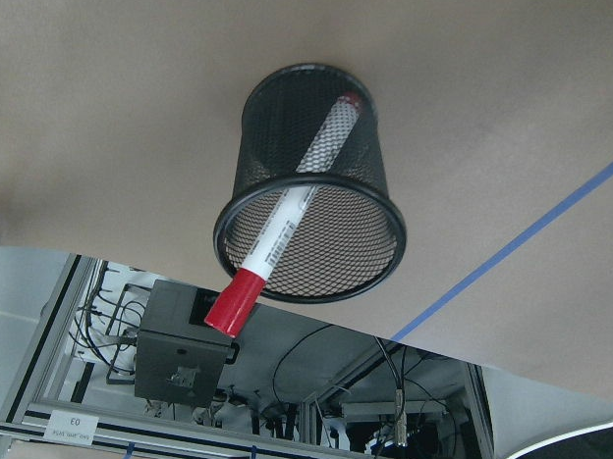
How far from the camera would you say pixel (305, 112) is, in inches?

9.0 inches

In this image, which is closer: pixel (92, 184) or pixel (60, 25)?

pixel (60, 25)

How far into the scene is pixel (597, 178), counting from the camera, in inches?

12.3 inches

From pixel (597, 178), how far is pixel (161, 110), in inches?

11.5 inches

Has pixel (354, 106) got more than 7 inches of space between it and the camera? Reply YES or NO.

YES

